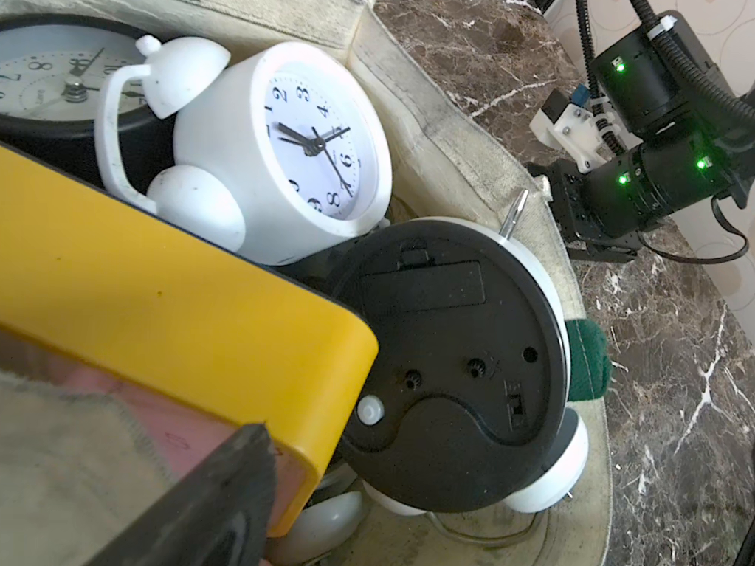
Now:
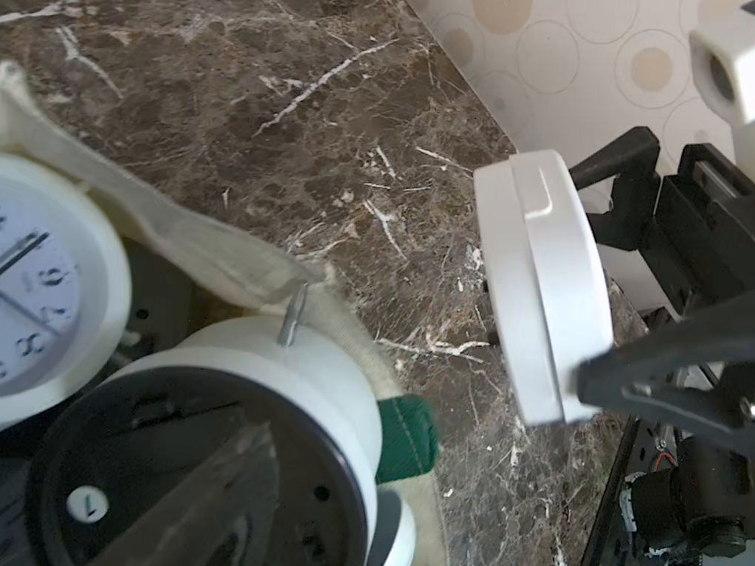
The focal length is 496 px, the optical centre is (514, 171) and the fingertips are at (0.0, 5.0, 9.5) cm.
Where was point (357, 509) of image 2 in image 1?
[560, 372]
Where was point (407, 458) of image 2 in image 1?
[581, 380]
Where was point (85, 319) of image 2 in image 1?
[362, 196]
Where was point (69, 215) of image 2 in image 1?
[362, 119]
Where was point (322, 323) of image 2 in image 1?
[528, 237]
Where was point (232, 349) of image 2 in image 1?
[473, 223]
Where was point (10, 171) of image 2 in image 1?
[339, 75]
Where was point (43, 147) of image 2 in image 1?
[370, 54]
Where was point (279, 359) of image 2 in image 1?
[504, 240]
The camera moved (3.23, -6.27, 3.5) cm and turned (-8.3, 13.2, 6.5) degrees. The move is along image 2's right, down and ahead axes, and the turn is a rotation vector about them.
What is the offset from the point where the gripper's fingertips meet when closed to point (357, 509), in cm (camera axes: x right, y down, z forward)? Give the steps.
Match in image 1: (560, 372)
Lens distortion: small
Without the rotation = (560, 372) rotated by (8.3, -13.2, -6.5) degrees = (463, 293)
Shift in y = 293 - 509 = -216 px
Pixels from centre = 293 - 171 = 122 px
Depth = (focal length * move down - pixels from centre * move ahead) / shift = (496 * (-6.27) - 122 * 3.5) / (-216) = (-3109.92 - 427) / (-216) = -3536.92 / (-216) = 16.4 cm
Right of the camera: about -5.2 cm
Down from the camera: about 10.5 cm
Offset = (right, down, depth) - fingertips = (-5.2, 10.5, 16.4) - (0.0, 5.0, 9.5) = (-5.2, 5.5, 6.9) cm
Is that point where the fingertips would close? no
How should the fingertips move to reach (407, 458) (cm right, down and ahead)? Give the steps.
Match in image 1: (581, 380)
Lens distortion: small
Without the rotation = (581, 380) rotated by (8.3, -13.2, -6.5) degrees = (484, 296)
Shift in y = 296 - 458 = -162 px
Pixels from centre = 296 - 171 = 125 px
Depth = (focal length * move down - pixels from centre * move ahead) / shift = (496 * (-6.27) - 125 * 3.5) / (-162) = (-3109.92 - 437.5) / (-162) = -3547.42 / (-162) = 21.9 cm
Right of the camera: about -4.7 cm
Down from the camera: about 11.9 cm
Offset = (right, down, depth) - fingertips = (-4.7, 11.9, 21.9) - (0.0, 5.0, 9.5) = (-4.7, 6.9, 12.4) cm
Is that point where the fingertips would close? no
